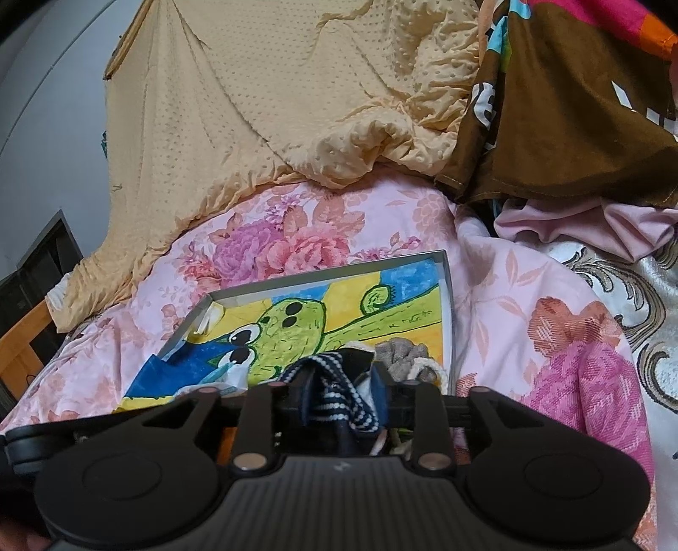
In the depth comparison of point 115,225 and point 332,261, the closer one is point 332,261.
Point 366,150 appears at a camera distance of 41.7 cm.
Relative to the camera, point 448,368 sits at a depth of 22.8 cm.
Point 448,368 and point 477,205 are 24.0 cm apart.
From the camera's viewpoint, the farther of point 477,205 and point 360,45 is point 360,45.
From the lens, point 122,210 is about 82.1 cm away.
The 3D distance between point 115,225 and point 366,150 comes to 85.7 cm.
